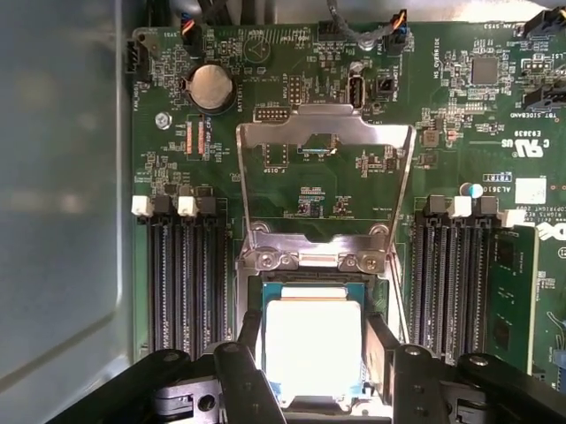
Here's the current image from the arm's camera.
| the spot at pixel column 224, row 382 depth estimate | 8.8 cm. |
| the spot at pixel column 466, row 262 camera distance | 15.5 cm. |
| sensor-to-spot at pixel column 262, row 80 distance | 16.1 cm. |
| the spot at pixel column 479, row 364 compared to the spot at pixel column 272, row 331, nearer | The spot at pixel column 479, row 364. |
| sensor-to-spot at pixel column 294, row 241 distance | 16.0 cm. |
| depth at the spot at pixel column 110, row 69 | 15.3 cm. |
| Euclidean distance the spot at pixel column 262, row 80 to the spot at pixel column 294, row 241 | 7.6 cm. |
